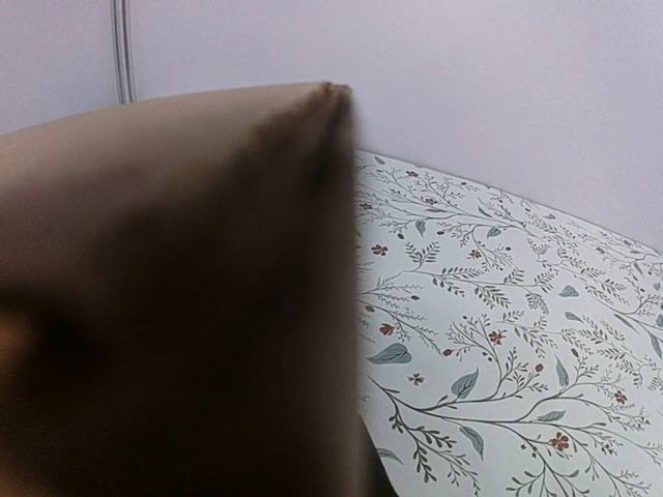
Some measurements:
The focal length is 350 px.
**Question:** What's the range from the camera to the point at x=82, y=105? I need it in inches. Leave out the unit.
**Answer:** 22.3

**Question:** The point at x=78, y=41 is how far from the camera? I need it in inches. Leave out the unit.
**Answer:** 19.4

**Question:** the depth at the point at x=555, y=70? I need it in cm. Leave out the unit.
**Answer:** 36.9

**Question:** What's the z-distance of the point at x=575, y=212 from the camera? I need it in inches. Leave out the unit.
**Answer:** 18.2

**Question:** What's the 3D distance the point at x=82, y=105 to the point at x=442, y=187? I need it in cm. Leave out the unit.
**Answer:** 71.2

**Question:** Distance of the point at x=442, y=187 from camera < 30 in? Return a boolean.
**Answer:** True

